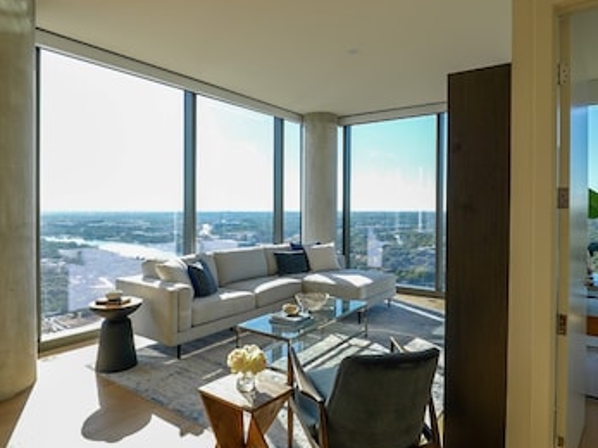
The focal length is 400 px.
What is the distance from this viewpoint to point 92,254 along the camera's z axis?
438 cm

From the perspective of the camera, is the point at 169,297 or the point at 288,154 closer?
the point at 169,297

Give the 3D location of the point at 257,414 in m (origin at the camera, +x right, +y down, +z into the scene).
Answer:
(-0.17, 0.82, 1.79)

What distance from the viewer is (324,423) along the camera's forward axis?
161cm

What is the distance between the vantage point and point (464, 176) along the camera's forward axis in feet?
6.34

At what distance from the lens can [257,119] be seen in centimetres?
617

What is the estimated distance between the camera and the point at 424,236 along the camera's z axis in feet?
20.2

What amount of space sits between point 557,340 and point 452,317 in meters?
0.46

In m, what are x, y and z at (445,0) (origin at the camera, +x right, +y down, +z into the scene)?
(1.12, -1.69, 2.94)

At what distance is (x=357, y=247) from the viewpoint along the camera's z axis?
269 inches

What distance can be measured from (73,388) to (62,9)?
2.91 metres

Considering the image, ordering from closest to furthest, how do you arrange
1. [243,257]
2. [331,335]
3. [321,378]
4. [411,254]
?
[321,378], [331,335], [243,257], [411,254]

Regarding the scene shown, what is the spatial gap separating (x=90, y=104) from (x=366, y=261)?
4.50 m

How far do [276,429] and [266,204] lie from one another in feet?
13.5

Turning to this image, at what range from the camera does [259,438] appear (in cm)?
184

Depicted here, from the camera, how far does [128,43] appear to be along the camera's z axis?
3.91 meters

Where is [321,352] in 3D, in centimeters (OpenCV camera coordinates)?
(22, 116, 369)

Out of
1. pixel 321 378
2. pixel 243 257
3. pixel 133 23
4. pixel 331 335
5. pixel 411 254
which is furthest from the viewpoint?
pixel 411 254

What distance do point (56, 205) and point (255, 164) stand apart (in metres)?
2.82

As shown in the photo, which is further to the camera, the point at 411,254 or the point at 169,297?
the point at 411,254

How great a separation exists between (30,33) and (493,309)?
3605 millimetres

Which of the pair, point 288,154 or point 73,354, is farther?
point 288,154

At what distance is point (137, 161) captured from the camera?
467 centimetres
